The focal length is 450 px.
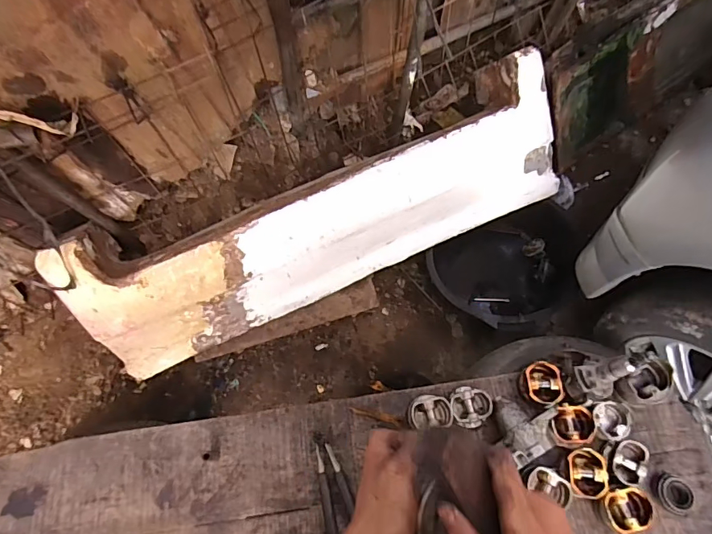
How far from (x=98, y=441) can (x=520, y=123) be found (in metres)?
1.220

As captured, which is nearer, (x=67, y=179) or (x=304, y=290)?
(x=67, y=179)

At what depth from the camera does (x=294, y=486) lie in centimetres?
78.3

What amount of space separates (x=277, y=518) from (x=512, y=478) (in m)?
0.613

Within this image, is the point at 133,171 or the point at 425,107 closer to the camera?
the point at 133,171

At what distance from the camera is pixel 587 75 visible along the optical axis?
134.0cm

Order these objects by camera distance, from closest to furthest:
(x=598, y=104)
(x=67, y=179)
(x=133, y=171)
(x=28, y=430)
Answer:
1. (x=67, y=179)
2. (x=133, y=171)
3. (x=28, y=430)
4. (x=598, y=104)

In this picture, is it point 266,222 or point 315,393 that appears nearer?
point 266,222

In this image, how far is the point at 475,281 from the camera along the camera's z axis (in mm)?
1443

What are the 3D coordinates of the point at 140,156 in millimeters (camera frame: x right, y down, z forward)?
(-507, -260, 1062)

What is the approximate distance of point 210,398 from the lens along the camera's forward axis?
4.313 feet

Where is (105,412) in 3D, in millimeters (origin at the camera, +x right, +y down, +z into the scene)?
(-715, 417, 1289)

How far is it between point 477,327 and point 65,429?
1.218m

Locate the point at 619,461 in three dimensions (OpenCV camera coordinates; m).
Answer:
(0.447, 0.329, 0.765)

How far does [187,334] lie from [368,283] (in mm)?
528

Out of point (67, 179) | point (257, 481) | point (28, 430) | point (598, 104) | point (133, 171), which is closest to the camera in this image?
point (257, 481)

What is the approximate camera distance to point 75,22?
735 millimetres

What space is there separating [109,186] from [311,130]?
58.8 centimetres

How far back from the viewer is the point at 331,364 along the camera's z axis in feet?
4.466

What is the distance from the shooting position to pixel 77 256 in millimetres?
1003

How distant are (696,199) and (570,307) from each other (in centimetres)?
54.5

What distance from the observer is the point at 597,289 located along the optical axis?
44.19 inches

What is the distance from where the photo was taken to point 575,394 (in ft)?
2.634
